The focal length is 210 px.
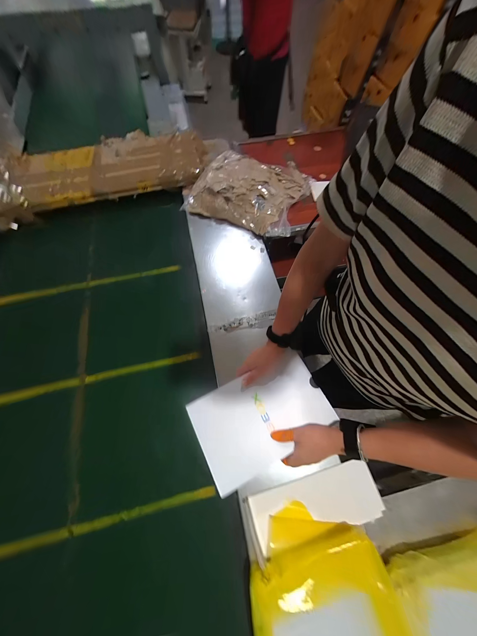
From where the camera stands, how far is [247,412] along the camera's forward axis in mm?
495

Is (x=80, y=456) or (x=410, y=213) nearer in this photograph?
(x=410, y=213)

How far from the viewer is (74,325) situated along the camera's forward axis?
0.750 metres

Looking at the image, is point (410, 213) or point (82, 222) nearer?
point (410, 213)

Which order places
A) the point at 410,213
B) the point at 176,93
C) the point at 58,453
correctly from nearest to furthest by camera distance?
the point at 410,213, the point at 58,453, the point at 176,93

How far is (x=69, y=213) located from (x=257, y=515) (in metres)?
1.283

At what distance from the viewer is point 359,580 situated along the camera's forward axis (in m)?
0.417

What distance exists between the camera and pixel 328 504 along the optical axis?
19.88 inches

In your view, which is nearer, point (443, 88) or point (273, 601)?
point (443, 88)

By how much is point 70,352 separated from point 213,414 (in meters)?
0.619

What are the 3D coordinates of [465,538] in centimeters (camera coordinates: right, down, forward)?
(52.5, 51.2, 47.8)

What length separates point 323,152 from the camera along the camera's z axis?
39.34 inches

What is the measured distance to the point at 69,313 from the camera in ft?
2.431

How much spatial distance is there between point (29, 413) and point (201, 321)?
2.054 ft

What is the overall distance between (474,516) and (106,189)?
1.614 meters

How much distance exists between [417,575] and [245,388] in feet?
1.722

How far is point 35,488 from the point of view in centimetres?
55.7

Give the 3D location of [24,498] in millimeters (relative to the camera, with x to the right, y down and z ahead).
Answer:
(-557, 470, 537)

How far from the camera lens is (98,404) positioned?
744 millimetres

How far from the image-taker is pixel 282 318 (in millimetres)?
453

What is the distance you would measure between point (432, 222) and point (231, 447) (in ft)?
1.641

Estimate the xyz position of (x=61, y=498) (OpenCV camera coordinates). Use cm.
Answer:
(-47.8, 49.0, 55.8)

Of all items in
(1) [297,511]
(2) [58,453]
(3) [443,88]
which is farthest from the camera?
(2) [58,453]
